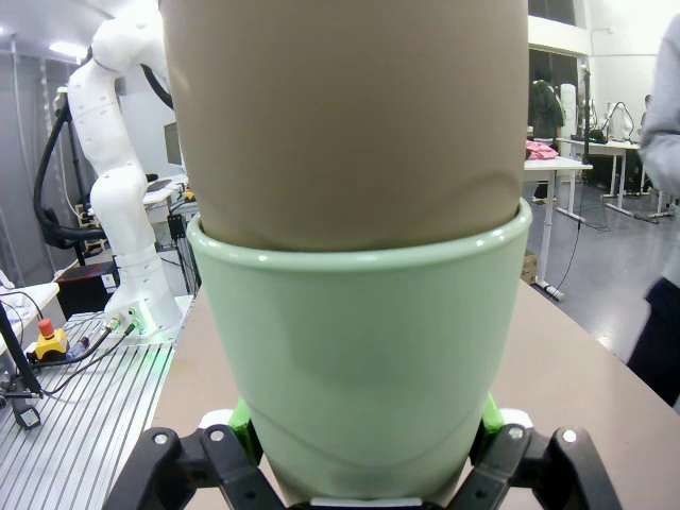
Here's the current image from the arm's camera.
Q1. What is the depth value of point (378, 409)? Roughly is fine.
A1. Its depth is about 7 centimetres.

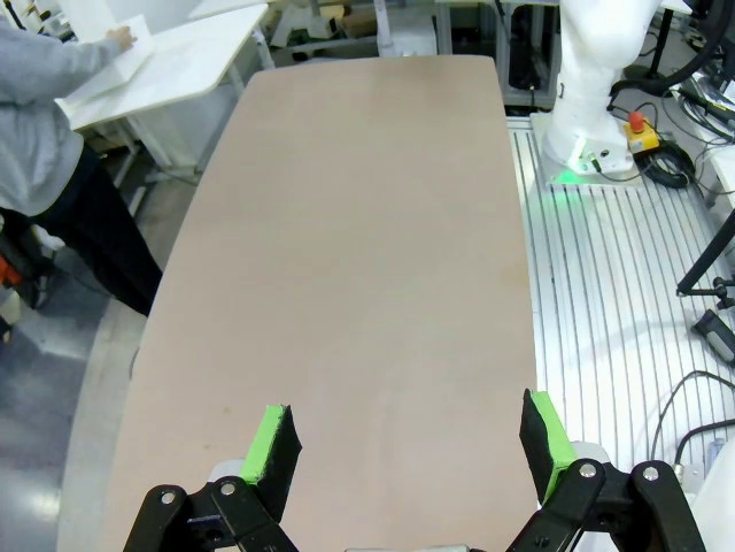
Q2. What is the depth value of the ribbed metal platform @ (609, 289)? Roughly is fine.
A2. Its depth is about 69 centimetres.

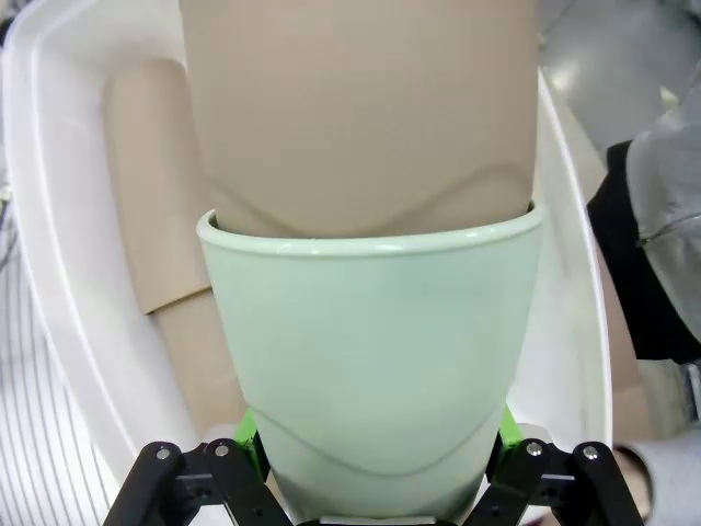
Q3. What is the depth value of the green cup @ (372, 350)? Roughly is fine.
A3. Its depth is about 6 centimetres.

